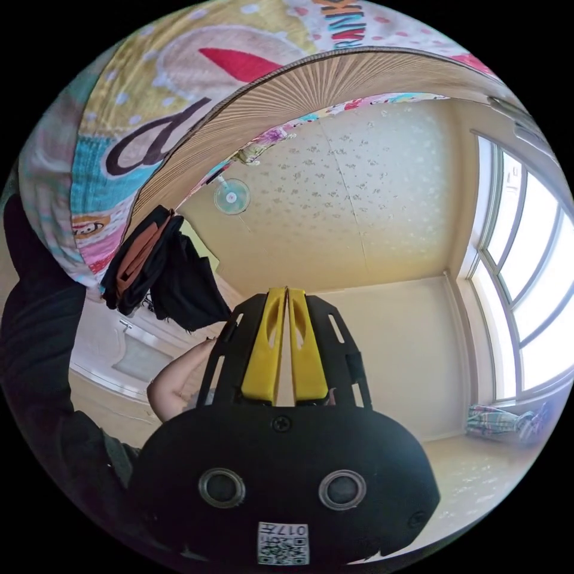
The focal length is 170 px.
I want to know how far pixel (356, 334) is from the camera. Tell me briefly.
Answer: From the viewpoint of this photo, pixel (356, 334) is 244.4 centimetres away.
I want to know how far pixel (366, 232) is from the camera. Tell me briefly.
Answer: From the viewpoint of this photo, pixel (366, 232) is 180.7 centimetres away.
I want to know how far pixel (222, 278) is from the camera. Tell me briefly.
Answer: From the viewpoint of this photo, pixel (222, 278) is 295.7 centimetres away.
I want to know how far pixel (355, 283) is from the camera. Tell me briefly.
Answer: From the viewpoint of this photo, pixel (355, 283) is 269.0 centimetres away.
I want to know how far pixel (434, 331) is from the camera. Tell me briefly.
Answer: From the viewpoint of this photo, pixel (434, 331) is 197.0 centimetres away.
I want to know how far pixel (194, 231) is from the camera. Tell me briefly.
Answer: From the viewpoint of this photo, pixel (194, 231) is 206.5 centimetres away.
